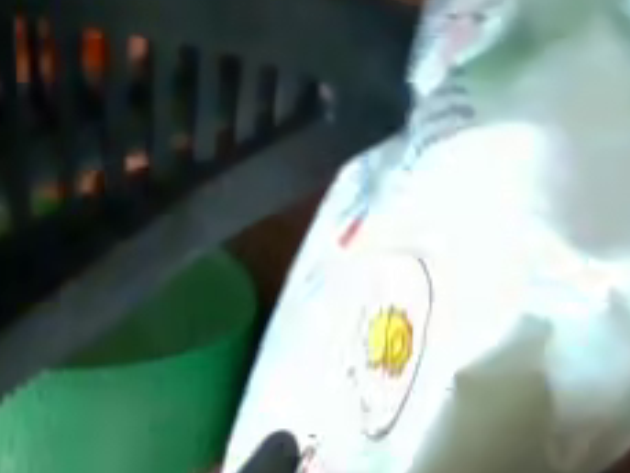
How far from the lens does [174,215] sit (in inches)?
3.68

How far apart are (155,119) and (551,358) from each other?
0.144 feet

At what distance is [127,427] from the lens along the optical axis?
0.421ft

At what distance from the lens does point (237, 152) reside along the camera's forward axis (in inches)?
3.79

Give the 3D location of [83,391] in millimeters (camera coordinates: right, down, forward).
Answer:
(-30, 20, 123)

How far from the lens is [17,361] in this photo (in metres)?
0.090

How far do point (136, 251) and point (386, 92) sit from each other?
34 millimetres

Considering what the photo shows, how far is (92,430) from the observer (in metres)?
0.125

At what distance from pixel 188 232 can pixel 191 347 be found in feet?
0.132

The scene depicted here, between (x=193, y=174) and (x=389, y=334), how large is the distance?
0.085 feet

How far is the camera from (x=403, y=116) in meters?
0.107

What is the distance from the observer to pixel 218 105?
0.092 metres

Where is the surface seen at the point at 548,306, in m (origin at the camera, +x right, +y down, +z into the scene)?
(0.019, 0.006, 0.072)

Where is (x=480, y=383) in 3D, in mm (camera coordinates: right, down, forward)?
(14, 13, 77)

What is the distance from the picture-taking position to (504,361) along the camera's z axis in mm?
75

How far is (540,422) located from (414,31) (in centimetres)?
4.8

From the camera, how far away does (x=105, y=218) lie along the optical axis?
9.0cm

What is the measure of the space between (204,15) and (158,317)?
0.064 meters
